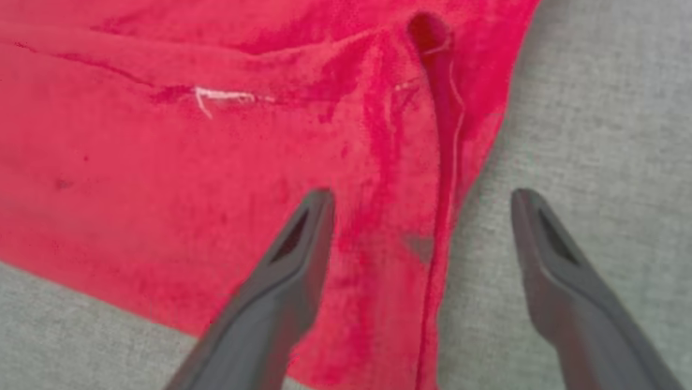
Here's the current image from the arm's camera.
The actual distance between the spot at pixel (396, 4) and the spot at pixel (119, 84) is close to 10 cm.
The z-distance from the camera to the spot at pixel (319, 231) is 10 cm.
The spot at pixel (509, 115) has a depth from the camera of 13 cm.
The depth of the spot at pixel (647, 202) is 12 cm.
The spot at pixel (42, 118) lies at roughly 17 cm from the camera.
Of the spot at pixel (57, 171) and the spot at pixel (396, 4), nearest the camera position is the spot at pixel (396, 4).
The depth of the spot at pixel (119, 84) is 16 cm.
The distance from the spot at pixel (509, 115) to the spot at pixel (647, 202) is 5 cm.
